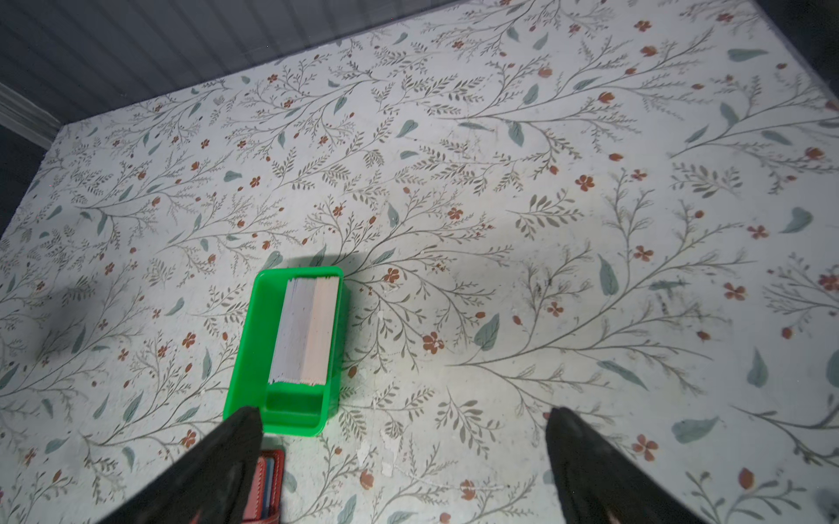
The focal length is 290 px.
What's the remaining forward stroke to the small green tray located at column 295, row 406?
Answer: The remaining forward travel before the fingers are even with the small green tray located at column 295, row 406 is 12.5 centimetres.
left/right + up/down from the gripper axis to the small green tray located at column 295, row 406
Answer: The sideways and vertical offset from the gripper's axis to the small green tray located at column 295, row 406 is 10.0 centimetres left and 15.4 centimetres down.
